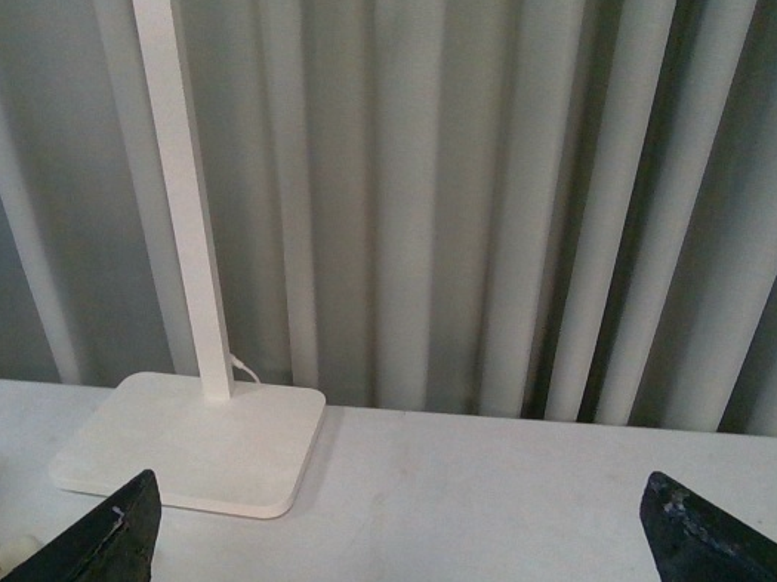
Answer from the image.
Query: Fingertips to the lamp stand at 194,442: how far? Give it in centimeters. Just the number.
Result: 44.7
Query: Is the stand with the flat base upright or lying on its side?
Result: The stand is upright.
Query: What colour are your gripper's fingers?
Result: Black
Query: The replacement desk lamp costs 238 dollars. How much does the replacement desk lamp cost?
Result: 238 dollars
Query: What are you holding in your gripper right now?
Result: Nothing; there is no object between the gripper's fingers.
